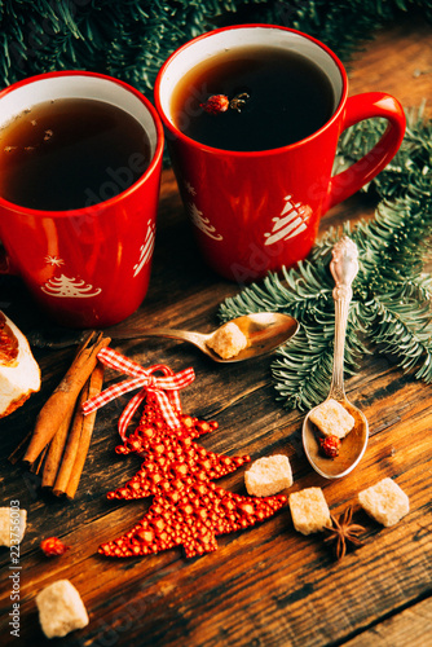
(1) How wide must the gripper open to fit around the red beaded christmas tree ornament?
Solution: Roughly 3.8 inches.
(2) What's the red ceramic cup at x=274, y=180's width?
Solution: Roughly 3.8 inches.
(3) So how long's the silver spoon at x=250, y=328?
Solution: Roughly 5.0 inches.
(4) Before I do anything, I need to know how wide the red and white ribbon bow is.
Solution: Roughly 1.8 inches.
(5) How far apart are the red ceramic cup at x=274, y=180 and the silver spoon at x=250, y=328 in real space, point to point?
Solution: Roughly 2.9 inches.
